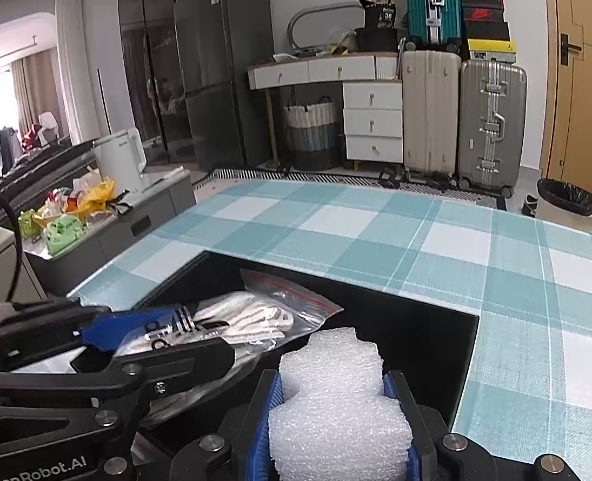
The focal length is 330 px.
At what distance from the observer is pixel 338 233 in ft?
1.251

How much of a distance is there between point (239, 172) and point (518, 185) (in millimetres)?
1835

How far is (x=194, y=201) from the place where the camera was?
46.15 inches

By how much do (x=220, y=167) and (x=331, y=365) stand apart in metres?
2.480

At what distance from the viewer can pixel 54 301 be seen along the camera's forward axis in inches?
5.73

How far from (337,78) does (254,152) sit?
83.0cm

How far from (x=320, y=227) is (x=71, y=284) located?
0.748 m

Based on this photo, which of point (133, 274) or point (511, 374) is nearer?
point (511, 374)

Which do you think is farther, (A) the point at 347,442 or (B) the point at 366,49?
(B) the point at 366,49

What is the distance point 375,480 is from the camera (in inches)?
2.65

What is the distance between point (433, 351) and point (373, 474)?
8.3 centimetres

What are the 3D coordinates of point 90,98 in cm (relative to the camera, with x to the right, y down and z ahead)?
(-219.5, -160.9, 281.2)

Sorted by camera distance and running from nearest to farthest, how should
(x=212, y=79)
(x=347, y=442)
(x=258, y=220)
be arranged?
(x=347, y=442)
(x=258, y=220)
(x=212, y=79)

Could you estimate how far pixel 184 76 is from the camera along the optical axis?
2.210 m

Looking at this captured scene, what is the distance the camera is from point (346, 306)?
0.167 meters

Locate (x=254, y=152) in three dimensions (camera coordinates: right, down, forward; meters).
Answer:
(-0.302, -0.634, 2.306)

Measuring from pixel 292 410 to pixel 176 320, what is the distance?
9.2 centimetres

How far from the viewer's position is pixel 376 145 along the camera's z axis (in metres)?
1.831

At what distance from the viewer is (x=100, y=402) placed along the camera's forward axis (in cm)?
8.4

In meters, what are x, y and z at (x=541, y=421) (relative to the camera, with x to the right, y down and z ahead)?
(0.151, 0.106, 0.139)

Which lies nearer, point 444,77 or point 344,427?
point 344,427

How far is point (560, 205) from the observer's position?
0.812 m

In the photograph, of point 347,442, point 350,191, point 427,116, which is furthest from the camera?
point 427,116
